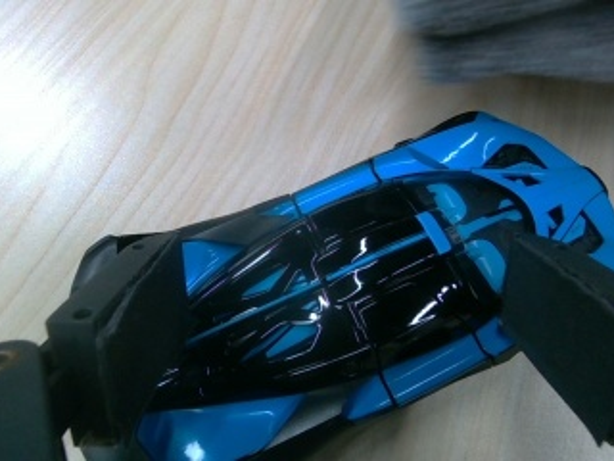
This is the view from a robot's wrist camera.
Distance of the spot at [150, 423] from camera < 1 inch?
No
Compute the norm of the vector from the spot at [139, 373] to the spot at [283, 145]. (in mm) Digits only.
106
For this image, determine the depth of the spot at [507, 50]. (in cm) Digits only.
13.0
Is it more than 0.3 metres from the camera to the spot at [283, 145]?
No
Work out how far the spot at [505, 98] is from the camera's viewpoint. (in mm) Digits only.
162
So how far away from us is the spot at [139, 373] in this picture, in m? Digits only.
0.068
